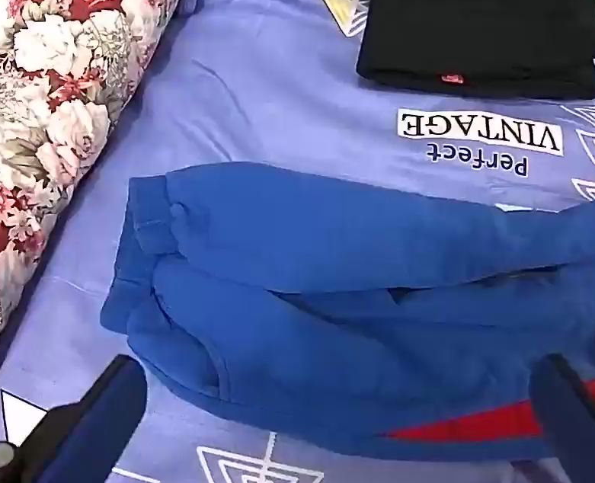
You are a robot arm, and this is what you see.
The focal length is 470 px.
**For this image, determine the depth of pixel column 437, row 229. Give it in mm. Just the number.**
338

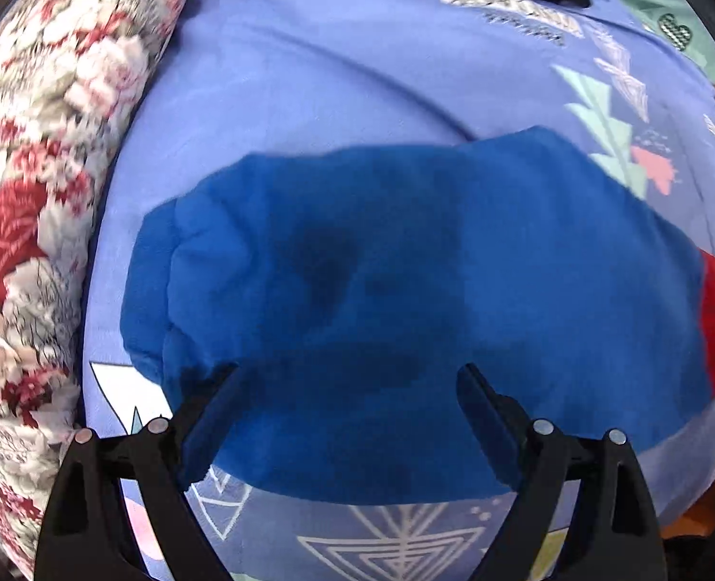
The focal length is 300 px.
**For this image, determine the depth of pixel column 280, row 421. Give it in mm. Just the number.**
126

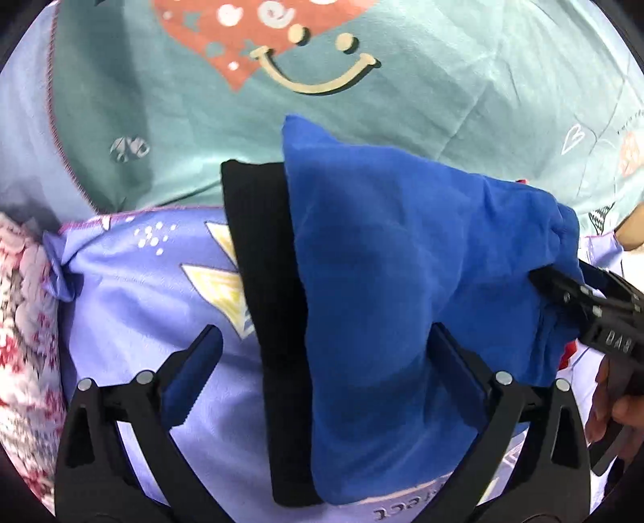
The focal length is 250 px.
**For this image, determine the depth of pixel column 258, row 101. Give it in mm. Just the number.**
162

